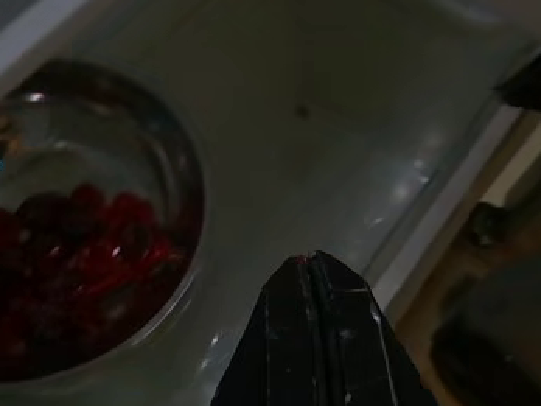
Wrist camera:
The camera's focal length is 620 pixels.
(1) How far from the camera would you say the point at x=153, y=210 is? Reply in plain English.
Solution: Approximately 34.6 centimeters.
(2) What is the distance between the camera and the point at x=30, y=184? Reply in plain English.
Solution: Estimated at 35.0 centimeters.
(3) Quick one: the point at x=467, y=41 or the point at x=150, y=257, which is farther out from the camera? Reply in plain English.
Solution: The point at x=467, y=41 is further.
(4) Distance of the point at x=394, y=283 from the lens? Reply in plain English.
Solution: About 36.2 centimeters.
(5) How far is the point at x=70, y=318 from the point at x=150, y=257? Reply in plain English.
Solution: Approximately 5.1 centimeters.
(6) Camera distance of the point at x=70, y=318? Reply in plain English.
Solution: The depth is 32.2 centimeters.
